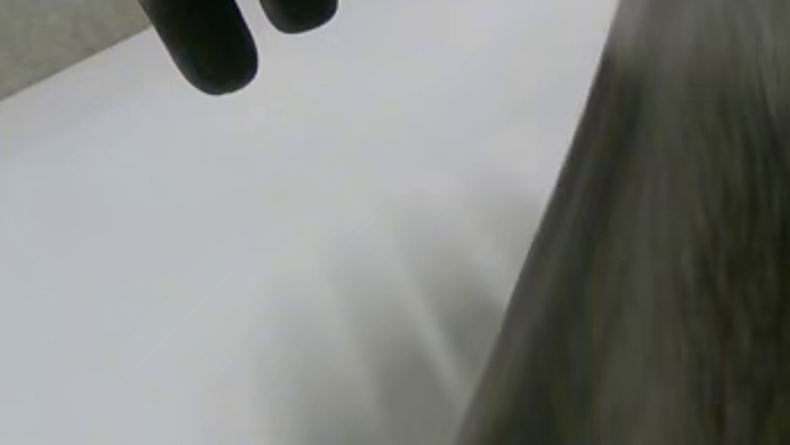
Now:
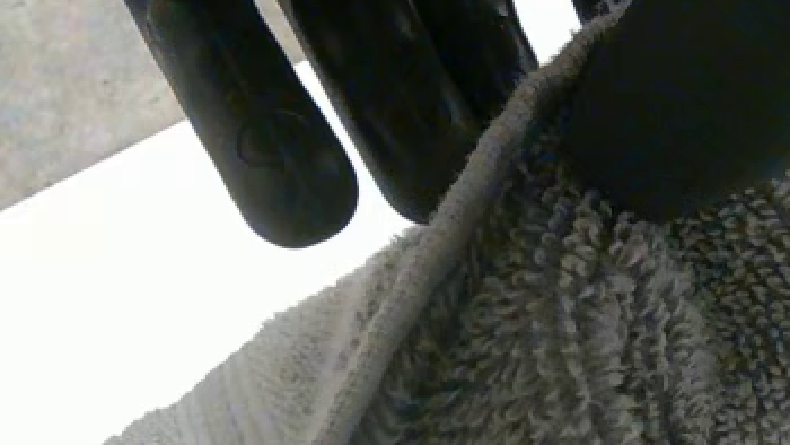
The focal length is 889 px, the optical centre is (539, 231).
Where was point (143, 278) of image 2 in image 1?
[336, 56]
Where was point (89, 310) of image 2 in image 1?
[286, 84]
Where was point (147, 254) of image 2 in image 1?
[336, 37]
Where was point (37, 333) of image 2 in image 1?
[238, 103]
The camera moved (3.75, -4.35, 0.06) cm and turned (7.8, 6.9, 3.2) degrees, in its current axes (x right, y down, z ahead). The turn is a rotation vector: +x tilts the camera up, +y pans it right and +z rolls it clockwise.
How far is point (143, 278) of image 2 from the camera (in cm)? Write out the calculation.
Same point in image 1: (336, 56)
Lens distortion: small
With the camera's turn undone = (336, 56) rotated by (-7.8, -6.9, -3.2) degrees = (218, 190)
Shift in y = 190 − 278 = -88 px
Pixels from centre = 190 − 231 = -41 px
Depth = (focal length × move down − pixels from centre × move ahead) / shift = (889 × (-4.35) − (-41) × 0.06) / (-88) = (-3867.15 − (-2.46)) / (-88) = -3864.69 / (-88) = 43.9 cm
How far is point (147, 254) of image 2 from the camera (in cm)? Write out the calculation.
Same point in image 1: (336, 37)
Lens distortion: small
With the camera's turn undone = (336, 37) rotated by (-7.8, -6.9, -3.2) degrees = (217, 171)
Shift in y = 171 − 254 = -83 px
Pixels from centre = 171 − 231 = -60 px
Depth = (focal length × move down − pixels from centre × move ahead) / shift = (889 × (-4.35) − (-60) × 0.06) / (-83) = (-3867.15 − (-3.6)) / (-83) = -3863.55 / (-83) = 46.5 cm
